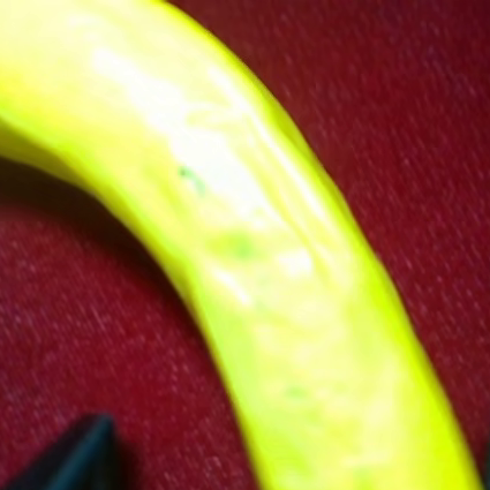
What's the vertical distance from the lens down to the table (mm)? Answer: about 133 mm
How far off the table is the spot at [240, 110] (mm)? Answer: about 36 mm
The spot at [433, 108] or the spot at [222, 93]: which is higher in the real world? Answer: the spot at [222, 93]
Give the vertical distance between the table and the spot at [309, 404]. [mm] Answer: about 36 mm
